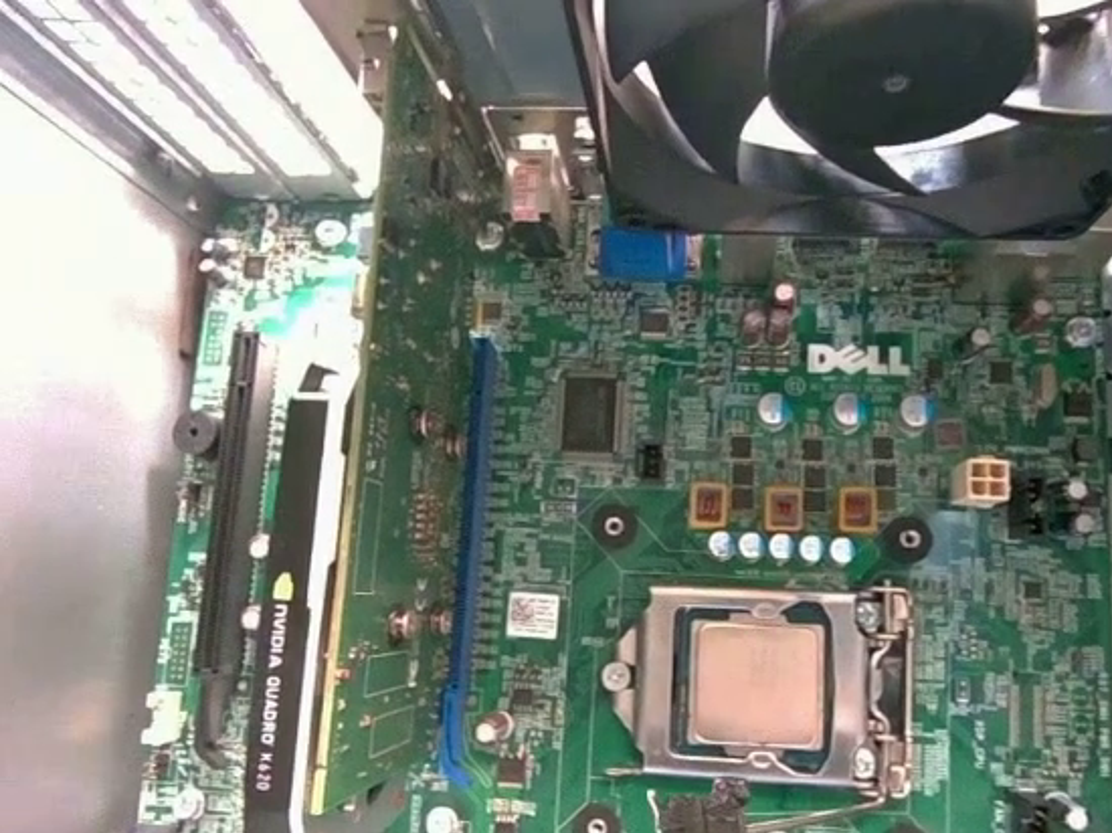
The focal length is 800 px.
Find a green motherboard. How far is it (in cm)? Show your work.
Position in the image: (668, 443)
Endpoints: (181, 503), (1105, 486)
Span in pixels = √((1105 − 181)² + (503 − 486)²) = 924 px
Actual span ≈ 24.1 cm
Distance = focal length × actual span / span in pixels = 800 × 24.1 / 924 = 20.9 cm
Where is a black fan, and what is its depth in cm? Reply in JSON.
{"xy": [749, 116], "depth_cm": 13.8}
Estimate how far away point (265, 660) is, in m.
0.137
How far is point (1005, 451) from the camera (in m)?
0.204
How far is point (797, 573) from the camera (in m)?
0.202
